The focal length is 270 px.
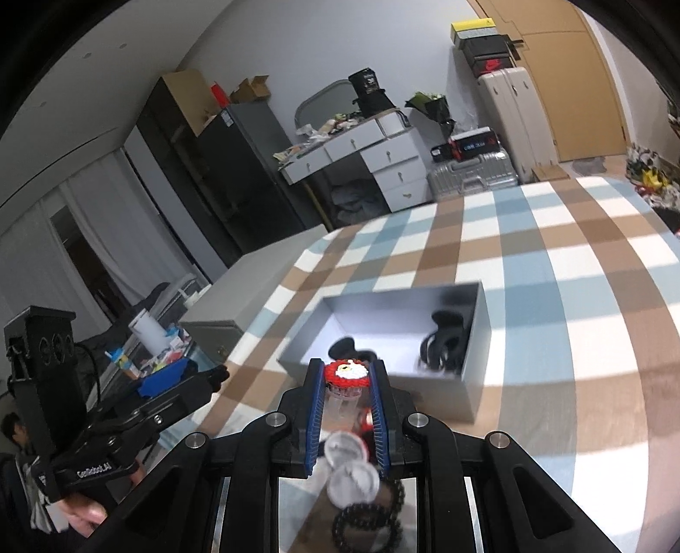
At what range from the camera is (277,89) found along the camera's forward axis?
1.878 metres

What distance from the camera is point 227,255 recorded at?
2.768 meters

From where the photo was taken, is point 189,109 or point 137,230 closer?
point 189,109

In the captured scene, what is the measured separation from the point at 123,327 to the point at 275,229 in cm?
152.0

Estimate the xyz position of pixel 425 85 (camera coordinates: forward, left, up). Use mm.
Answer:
(1497, -590, 1386)

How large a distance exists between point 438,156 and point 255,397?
1449mm

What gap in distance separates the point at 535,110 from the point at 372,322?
152.5 cm

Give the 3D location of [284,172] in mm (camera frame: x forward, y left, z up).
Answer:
(1904, 419, 788)

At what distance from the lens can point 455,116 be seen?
5.111 feet

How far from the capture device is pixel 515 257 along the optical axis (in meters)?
0.288

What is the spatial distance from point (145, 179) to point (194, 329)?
296.4 cm

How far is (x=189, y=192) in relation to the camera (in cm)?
239.1

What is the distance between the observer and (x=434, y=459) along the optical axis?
57 millimetres

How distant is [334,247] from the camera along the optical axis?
62.3cm

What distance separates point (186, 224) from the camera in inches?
105.79

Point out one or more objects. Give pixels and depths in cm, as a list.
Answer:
- red-and-white beaded charm (346, 374): 11.1 cm

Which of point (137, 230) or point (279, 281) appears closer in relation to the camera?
point (279, 281)

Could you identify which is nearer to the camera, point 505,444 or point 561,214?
point 505,444
